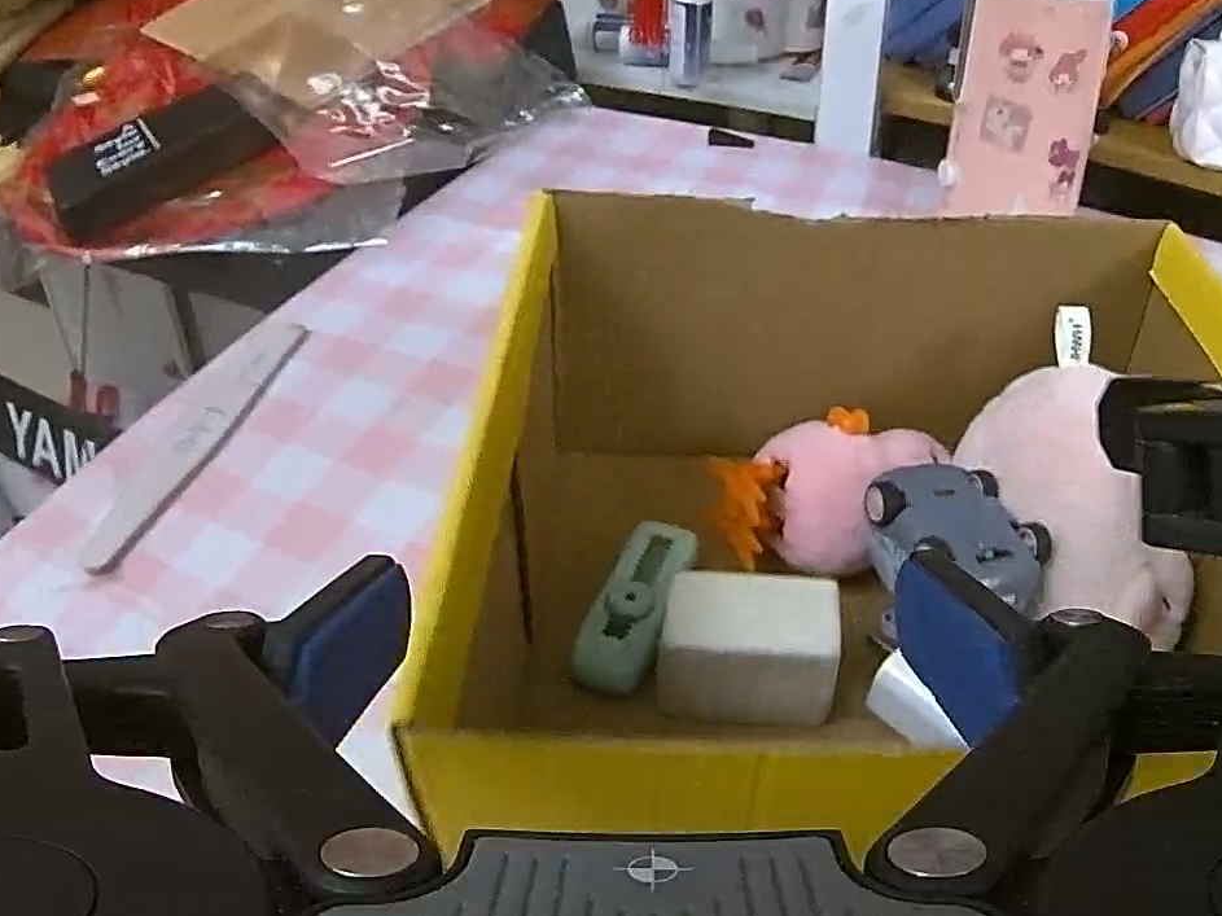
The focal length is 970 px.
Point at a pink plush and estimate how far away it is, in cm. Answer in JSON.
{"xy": [831, 461], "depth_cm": 31.5}
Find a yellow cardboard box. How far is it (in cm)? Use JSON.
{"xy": [665, 333], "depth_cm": 35.4}
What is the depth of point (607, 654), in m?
0.286
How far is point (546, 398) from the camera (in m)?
0.328
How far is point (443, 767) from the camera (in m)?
0.158
